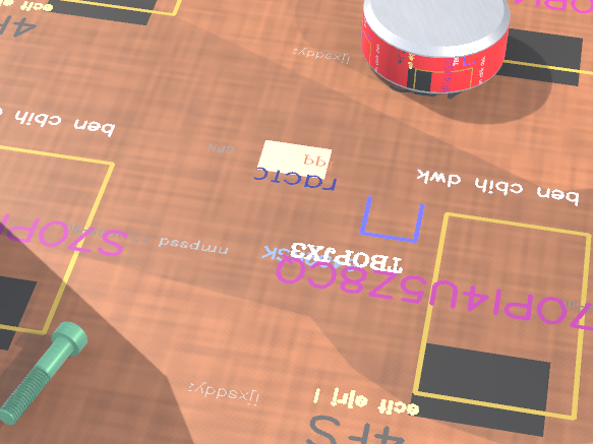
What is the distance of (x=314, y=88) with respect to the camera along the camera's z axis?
2.929 feet

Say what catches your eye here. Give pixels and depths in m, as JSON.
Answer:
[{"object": "can", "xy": [434, 29], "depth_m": 0.877}, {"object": "bolt", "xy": [44, 370], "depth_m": 0.728}]

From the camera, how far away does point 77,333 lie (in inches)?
29.20

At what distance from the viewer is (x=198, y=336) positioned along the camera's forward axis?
0.760 meters

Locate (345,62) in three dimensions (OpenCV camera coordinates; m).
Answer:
(0.029, -0.093, 0.910)

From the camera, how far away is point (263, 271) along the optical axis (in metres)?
0.791

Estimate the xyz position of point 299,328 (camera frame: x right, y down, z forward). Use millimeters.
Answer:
(2, 52, 765)

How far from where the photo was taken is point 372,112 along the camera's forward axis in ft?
2.886

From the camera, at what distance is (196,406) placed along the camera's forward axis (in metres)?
0.730

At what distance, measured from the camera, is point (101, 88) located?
34.99 inches

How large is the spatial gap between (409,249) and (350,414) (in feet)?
0.369

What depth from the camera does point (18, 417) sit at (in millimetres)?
715
